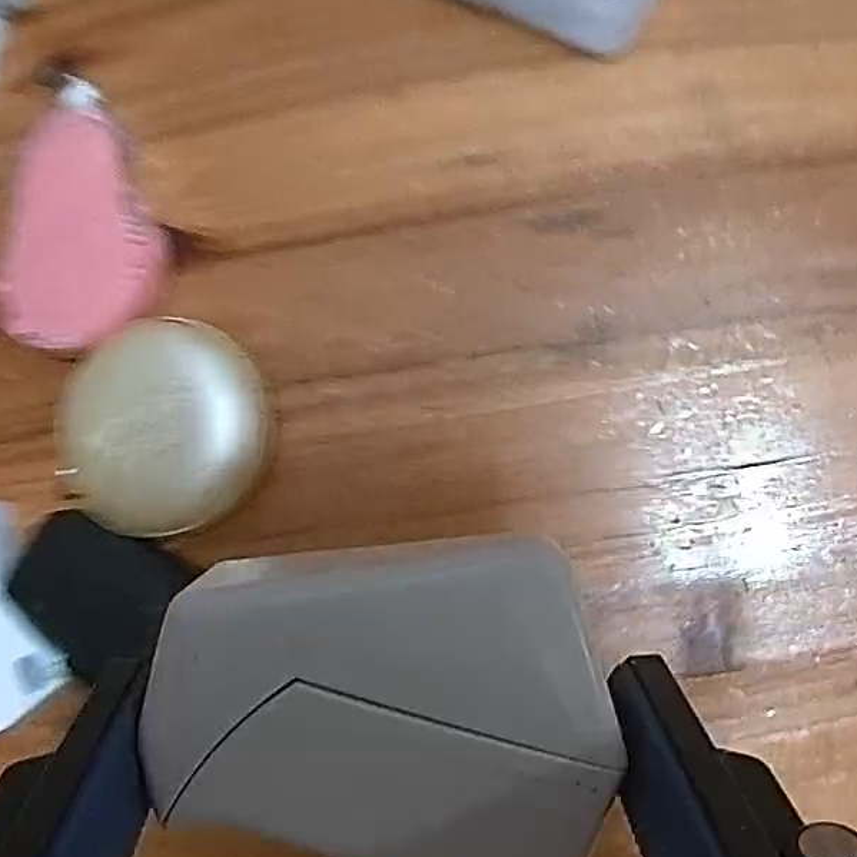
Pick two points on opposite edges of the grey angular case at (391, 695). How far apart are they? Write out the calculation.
True size ~ 5.6 cm
Endpoints: (157, 651), (621, 740)
Size in the image = sqrt((621 - 157)**2 + (740 - 651)**2) = 472 px
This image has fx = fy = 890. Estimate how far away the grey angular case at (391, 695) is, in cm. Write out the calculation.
Distance from the camera = focal length * true size / size in the image = 890 * 5.6 / 472 = 10.6 cm
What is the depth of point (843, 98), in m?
0.20
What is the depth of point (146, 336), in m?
0.21
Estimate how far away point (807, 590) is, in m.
0.19
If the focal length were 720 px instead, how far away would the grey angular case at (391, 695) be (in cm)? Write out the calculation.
Distance from the camera = focal length * true size / size in the image = 720 * 5.6 / 472 = 8.5 cm
